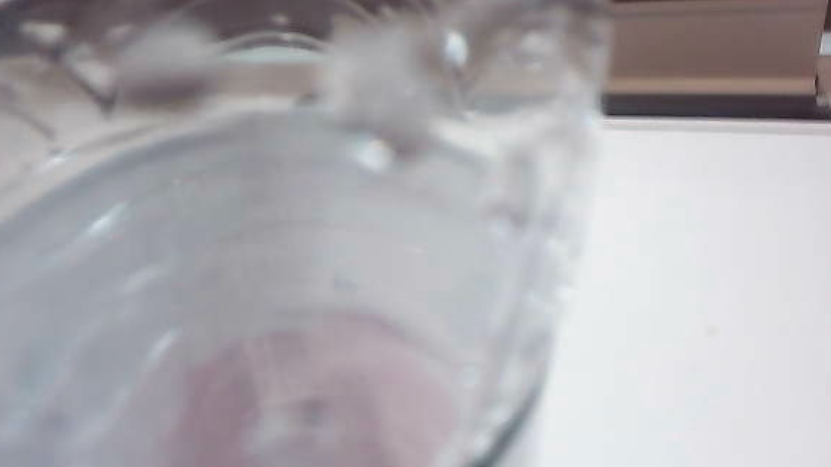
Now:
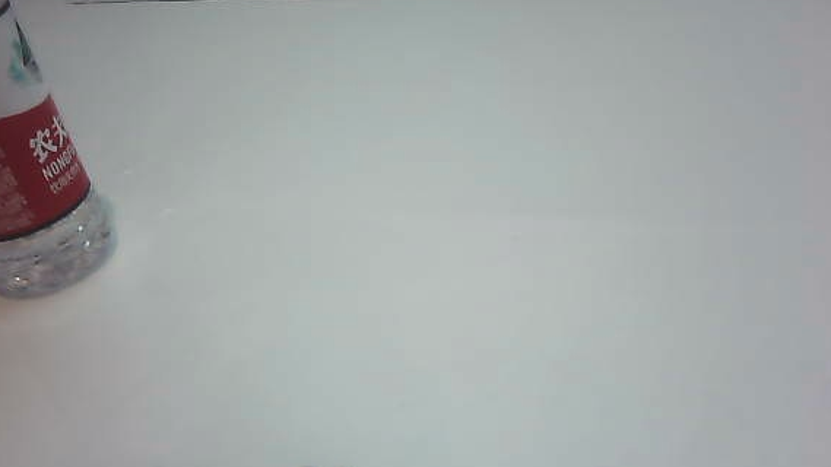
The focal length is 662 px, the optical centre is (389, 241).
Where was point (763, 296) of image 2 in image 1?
out of view
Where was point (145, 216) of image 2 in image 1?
out of view
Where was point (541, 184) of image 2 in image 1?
out of view
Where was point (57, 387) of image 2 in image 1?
out of view
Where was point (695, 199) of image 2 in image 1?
out of view
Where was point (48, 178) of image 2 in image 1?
out of view
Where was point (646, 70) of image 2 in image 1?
out of view
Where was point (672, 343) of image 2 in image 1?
out of view
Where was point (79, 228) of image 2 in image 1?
out of view
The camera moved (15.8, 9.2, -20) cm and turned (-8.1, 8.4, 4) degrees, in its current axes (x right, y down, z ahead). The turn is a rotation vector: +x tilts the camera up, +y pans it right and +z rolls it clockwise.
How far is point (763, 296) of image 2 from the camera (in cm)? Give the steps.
Match in image 1: out of view, so can't triangulate
Depth ≈ 26.7 cm
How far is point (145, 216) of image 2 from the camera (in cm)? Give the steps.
Match in image 1: out of view, so can't triangulate
Depth ≈ 35.5 cm
